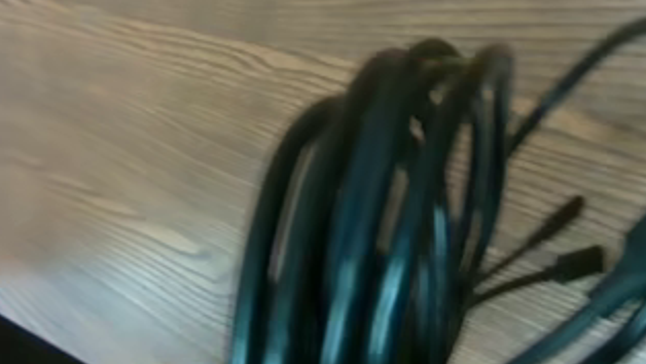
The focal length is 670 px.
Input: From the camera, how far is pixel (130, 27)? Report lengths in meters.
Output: 0.587 m
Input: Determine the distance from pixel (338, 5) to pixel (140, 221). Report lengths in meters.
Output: 0.280 m
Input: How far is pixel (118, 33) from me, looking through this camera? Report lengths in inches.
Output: 23.7 in
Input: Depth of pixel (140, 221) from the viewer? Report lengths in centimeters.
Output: 59.5 cm
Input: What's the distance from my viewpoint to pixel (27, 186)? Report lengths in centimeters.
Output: 74.4 cm
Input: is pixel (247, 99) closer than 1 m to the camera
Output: yep
